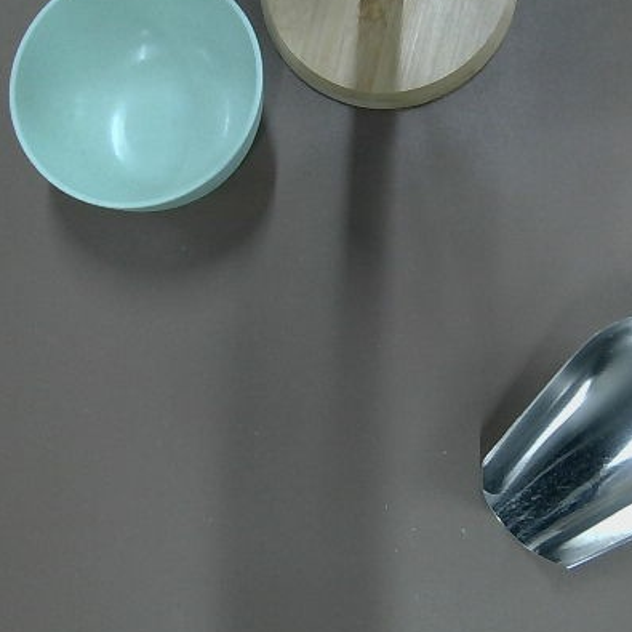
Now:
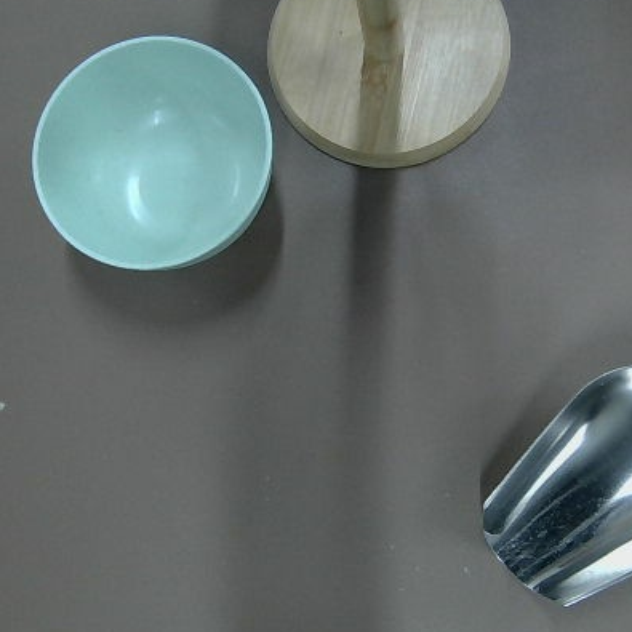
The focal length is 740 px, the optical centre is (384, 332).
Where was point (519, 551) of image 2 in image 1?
[519, 511]
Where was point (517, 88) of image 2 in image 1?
[525, 25]
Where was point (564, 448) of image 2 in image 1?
[567, 405]
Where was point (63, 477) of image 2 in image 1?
[43, 430]
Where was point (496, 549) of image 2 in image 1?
[496, 510]
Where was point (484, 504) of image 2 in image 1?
[482, 463]
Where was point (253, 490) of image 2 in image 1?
[241, 445]
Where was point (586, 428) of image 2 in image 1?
[591, 383]
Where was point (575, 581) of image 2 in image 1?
[577, 543]
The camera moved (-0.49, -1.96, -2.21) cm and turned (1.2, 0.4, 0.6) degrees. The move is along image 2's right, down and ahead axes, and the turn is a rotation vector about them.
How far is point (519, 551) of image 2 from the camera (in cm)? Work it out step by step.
Same point in image 1: (519, 511)
Lens distortion: small
With the camera's turn undone = (519, 511) rotated by (-1.2, -0.4, -0.6) degrees = (516, 526)
Disparity in y = 526 - 551 = -25 px
Pixels from centre = 526 - 332 = 194 px
Depth = (focal length * move down - pixels from centre * move ahead) / disparity = (740 * (-1.96) - 194 * (-2.21)) / (-25) = (-1450.4 - (-428.74)) / (-25) = -1021.66 / (-25) = 40.9 cm
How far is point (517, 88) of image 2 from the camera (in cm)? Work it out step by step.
Same point in image 1: (525, 25)
Lens distortion: small
With the camera's turn undone = (525, 25) rotated by (-1.2, -0.4, -0.6) degrees = (515, 42)
Disparity in y = 42 - 88 = -46 px
Pixels from centre = 42 - 332 = -290 px
Depth = (focal length * move down - pixels from centre * move ahead) / disparity = (740 * (-1.96) - (-290) * (-2.21)) / (-46) = (-1450.4 - 640.9) / (-46) = -2091.3 / (-46) = 45.5 cm
